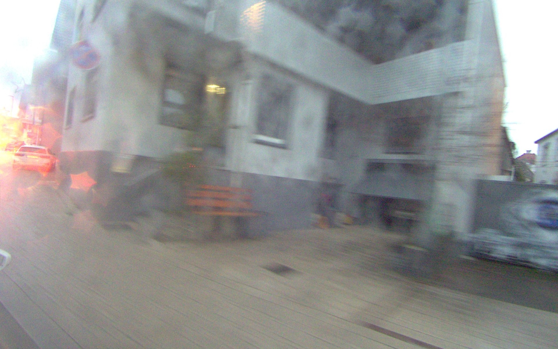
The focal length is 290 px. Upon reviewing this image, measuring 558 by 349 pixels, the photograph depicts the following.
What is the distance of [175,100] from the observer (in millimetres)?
7094

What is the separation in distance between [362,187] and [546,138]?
22.9 m

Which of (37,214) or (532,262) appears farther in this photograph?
(532,262)

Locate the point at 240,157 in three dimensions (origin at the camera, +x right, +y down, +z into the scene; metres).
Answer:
(-0.87, -0.52, 6.27)

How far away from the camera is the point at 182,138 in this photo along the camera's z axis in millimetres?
7046

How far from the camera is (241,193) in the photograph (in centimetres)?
631

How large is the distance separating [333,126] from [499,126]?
257 inches

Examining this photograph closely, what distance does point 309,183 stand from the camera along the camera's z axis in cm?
776

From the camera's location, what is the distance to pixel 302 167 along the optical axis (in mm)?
7569

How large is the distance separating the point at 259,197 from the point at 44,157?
17.1 meters

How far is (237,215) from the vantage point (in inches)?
231

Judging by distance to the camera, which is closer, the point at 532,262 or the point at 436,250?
the point at 436,250

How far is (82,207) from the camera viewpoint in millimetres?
6707

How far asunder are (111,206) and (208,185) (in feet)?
7.38

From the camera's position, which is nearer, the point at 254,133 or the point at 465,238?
the point at 254,133

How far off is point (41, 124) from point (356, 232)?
29.8 metres

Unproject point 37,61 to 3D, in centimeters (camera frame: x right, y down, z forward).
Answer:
(-491, -234, 579)

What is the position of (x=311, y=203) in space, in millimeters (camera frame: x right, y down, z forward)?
(847, 546, 7832)

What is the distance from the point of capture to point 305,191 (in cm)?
768

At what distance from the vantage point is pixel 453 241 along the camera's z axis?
20.3 feet

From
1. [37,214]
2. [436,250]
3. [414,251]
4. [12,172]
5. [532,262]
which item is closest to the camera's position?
[414,251]

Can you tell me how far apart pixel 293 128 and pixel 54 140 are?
2871 cm

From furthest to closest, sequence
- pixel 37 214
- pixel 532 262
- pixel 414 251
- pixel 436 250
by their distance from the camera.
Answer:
pixel 532 262 → pixel 37 214 → pixel 436 250 → pixel 414 251
